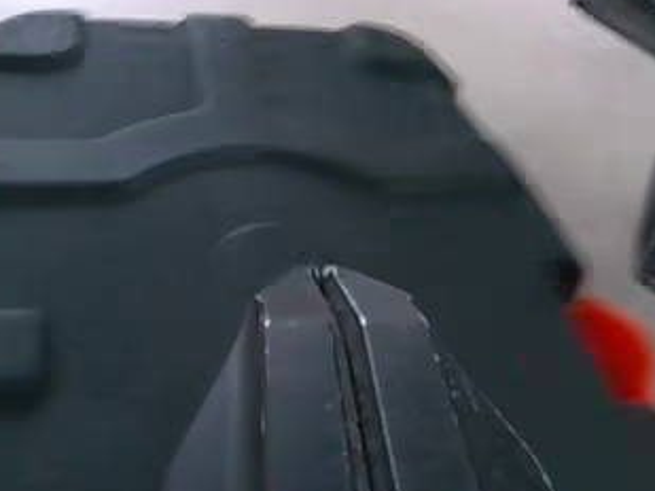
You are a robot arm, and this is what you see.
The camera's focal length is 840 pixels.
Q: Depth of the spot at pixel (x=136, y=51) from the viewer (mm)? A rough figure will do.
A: 200 millimetres
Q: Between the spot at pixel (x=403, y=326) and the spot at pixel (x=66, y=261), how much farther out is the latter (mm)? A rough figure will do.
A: 70 millimetres
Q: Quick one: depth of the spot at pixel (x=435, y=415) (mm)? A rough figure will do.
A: 66 millimetres
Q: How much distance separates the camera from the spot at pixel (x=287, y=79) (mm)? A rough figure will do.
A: 200 millimetres
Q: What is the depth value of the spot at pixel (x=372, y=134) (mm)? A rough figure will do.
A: 188 millimetres
